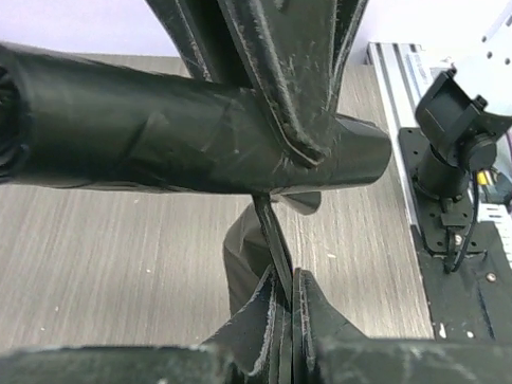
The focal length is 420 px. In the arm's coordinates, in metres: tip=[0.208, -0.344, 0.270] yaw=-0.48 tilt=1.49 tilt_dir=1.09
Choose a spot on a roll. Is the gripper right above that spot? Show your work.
Roll: pixel (152, 130)
Going straight down, the gripper lands at: (290, 278)
Error right in the picture ≈ -0.028 m
Error up in the picture ≈ -0.013 m (measured in the arm's xy plane; from this camera angle, the point appears above the landing spot)
Picture right, in the arm's axes = (cos(yaw), sin(yaw)) = (cos(-0.48), sin(-0.48)) = (0.887, -0.462)
Picture up, in the arm's axes = (-sin(yaw), cos(yaw)) = (0.462, 0.887)
Move = error right × picture right + error up × picture up = -0.028 × (0.887, -0.462) + (-0.013) × (0.462, 0.887) = (-0.031, 0.001) m
New position = tip + move = (0.208, -0.344) + (-0.031, 0.001) = (0.177, -0.343) m
Length of the move = √((-0.031)² + 0.001²) = 0.031 m
Lined up (within 0.02 m)? 0.031 ≥ 0.02, so no
